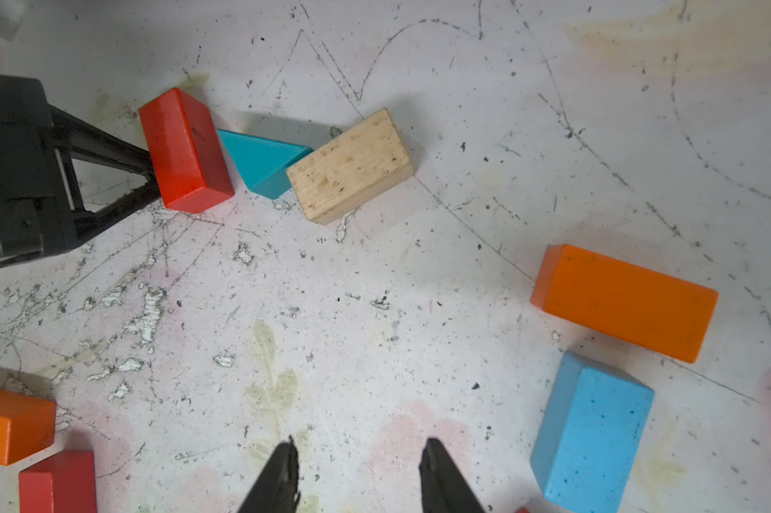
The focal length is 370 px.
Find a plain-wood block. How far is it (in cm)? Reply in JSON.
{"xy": [351, 164], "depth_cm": 18.8}
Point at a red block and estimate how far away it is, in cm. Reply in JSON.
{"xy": [184, 150], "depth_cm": 21.0}
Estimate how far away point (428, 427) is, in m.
0.203
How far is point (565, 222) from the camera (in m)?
0.190
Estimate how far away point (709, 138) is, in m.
0.176
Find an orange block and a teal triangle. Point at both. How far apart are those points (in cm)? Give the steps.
Orange block: at (624, 302), depth ≈ 15.7 cm
Teal triangle: at (262, 161), depth ≈ 19.9 cm
Offset in the image plane ≈ 17.5 cm
Depth offset = 19.9 - 15.7 = 4.2 cm
Total distance = √(offset in the image plane² + depth offset²) = √(17.5² + 4.2²) = 18.0 cm
